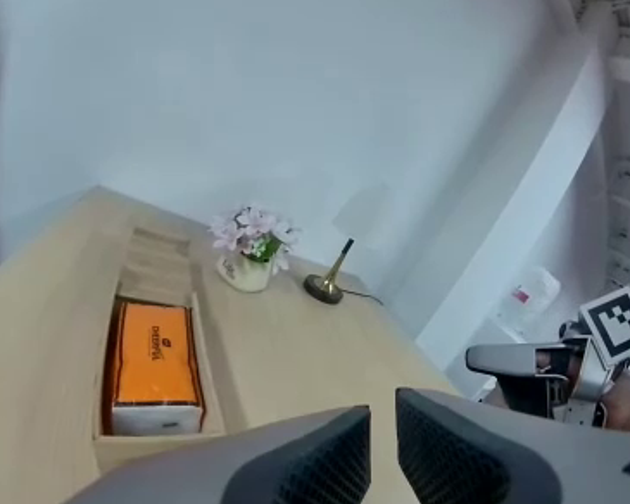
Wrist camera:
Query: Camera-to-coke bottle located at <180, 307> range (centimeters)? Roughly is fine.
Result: Not visible
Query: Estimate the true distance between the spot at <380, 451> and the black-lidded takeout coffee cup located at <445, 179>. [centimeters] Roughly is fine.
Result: Not in this picture
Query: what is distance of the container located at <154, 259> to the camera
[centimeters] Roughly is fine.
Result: 43
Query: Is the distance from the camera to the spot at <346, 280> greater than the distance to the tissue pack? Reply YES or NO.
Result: YES
